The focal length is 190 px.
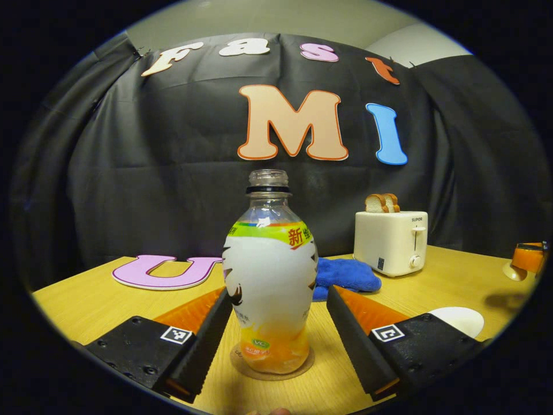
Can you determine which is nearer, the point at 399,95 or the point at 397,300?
the point at 397,300

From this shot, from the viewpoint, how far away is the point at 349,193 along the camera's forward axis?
61.8cm

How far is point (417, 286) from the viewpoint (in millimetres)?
277

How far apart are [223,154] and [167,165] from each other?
0.22 m

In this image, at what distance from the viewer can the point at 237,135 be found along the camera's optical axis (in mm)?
562

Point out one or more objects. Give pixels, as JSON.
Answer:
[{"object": "round brown coaster", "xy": [239, 361]}, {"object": "clear plastic labelled bottle", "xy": [271, 282]}]

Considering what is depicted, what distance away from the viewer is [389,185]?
2.030ft

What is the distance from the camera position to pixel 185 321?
84 mm

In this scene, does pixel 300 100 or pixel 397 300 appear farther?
pixel 300 100

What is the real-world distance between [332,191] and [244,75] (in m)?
0.62

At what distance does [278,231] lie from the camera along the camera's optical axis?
0.11 m

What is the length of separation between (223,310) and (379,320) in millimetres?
110

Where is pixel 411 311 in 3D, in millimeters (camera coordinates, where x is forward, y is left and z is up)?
(197, -224, -196)

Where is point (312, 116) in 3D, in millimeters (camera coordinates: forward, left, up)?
(569, -124, 363)

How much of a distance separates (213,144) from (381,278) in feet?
2.20

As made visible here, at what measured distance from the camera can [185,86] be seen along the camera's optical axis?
53.4 centimetres

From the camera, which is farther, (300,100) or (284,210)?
(300,100)

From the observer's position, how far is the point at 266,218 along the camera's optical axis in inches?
4.68
